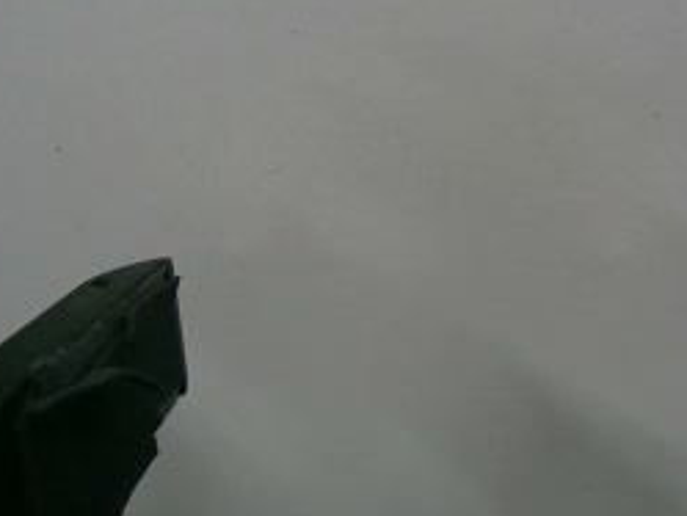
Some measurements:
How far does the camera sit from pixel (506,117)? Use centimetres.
Approx. 16.9cm.

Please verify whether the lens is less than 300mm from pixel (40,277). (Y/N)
Y.

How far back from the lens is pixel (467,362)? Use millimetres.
Approx. 144mm.

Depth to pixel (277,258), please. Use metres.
Approx. 0.164m.

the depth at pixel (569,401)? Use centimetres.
Approx. 13.6cm.

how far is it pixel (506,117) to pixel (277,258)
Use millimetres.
Approx. 76mm.

